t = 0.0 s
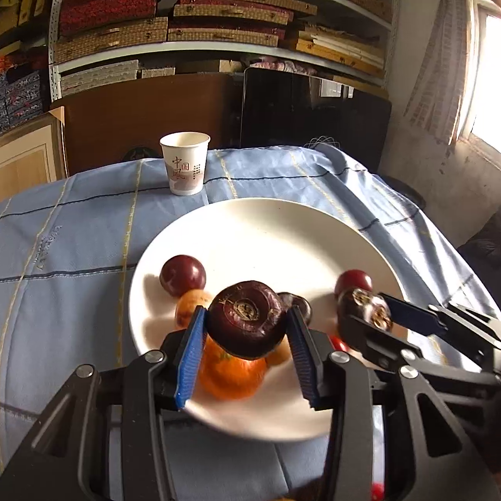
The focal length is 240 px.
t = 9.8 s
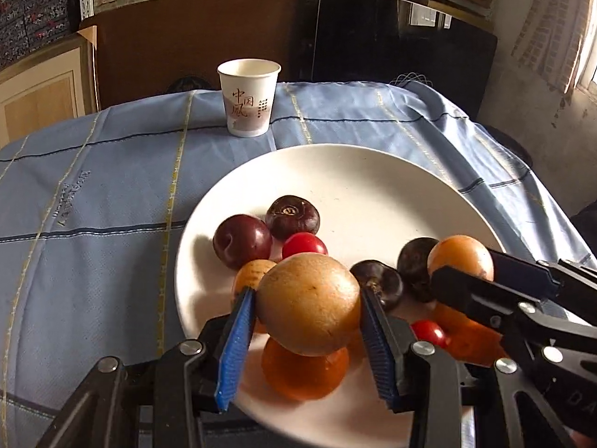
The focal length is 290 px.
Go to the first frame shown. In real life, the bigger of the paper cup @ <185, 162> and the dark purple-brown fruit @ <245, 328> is the paper cup.
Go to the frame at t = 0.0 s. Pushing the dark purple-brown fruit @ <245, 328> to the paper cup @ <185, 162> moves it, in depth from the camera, farther
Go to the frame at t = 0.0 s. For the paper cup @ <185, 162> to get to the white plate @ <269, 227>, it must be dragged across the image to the right.
